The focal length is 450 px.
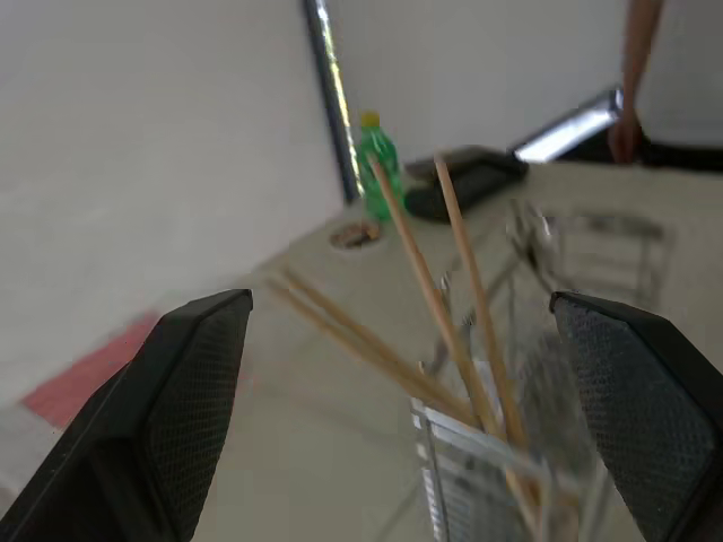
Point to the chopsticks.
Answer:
[434,298]

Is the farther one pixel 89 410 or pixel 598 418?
pixel 598 418

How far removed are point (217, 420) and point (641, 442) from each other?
72 millimetres

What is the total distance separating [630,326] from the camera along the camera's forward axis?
2.96 inches

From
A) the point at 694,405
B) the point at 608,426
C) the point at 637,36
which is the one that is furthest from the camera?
the point at 637,36

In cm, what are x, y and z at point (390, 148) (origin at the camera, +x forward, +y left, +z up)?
(65.6, -4.4, 18.3)

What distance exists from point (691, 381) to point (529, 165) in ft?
2.897

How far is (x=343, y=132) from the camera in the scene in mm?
968

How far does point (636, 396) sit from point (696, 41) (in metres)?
1.087

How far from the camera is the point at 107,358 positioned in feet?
1.664

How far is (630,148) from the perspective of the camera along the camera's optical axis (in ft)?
3.126

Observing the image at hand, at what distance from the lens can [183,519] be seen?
0.068 m

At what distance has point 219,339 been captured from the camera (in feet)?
0.270

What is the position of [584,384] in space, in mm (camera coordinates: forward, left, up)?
(91, -46, -23)

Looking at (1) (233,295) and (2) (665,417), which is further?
(1) (233,295)

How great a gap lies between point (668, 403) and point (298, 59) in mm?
893

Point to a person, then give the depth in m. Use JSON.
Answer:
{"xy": [645, 68], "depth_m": 0.897}

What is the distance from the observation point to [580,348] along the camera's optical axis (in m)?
0.093

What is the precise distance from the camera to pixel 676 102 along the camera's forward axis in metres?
0.885
